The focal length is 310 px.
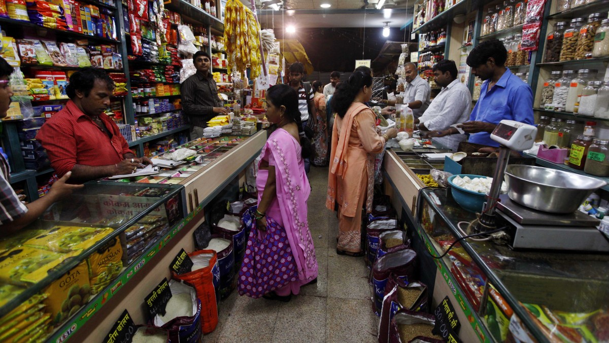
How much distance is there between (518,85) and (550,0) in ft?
3.37

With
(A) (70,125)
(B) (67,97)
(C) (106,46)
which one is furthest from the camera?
(C) (106,46)

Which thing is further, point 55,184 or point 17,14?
point 17,14

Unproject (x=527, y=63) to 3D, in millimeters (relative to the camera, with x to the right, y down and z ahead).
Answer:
(2175, -1056, 3059)

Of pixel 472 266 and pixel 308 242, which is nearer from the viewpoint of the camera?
pixel 472 266

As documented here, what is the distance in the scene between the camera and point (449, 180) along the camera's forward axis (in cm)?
156

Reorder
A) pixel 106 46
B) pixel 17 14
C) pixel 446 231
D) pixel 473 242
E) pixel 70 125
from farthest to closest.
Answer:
pixel 106 46 → pixel 17 14 → pixel 70 125 → pixel 446 231 → pixel 473 242

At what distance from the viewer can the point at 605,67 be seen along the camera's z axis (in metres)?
2.37

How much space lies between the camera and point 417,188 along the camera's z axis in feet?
6.24

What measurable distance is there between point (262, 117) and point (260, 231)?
2.63m

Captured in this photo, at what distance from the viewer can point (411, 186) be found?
2.07 meters

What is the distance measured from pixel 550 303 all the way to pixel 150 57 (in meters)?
4.87

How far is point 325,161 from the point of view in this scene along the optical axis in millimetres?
6578

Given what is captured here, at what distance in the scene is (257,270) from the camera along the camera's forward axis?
2.26 m

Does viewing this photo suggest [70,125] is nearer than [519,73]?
Yes

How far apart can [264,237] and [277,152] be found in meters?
0.64

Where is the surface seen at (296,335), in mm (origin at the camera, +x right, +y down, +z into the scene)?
(-54, 1127, 2145)

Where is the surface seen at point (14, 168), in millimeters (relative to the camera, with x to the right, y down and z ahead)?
(-2379, -21, 2572)

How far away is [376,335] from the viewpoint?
2137mm

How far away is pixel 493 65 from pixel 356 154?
127 centimetres

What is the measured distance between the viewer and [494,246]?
115 cm

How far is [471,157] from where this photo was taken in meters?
1.72

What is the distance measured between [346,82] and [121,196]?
200 cm
